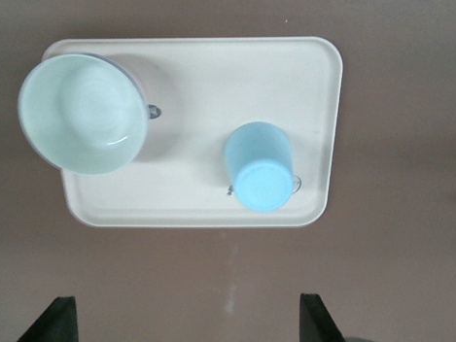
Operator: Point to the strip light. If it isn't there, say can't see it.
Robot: can't see it
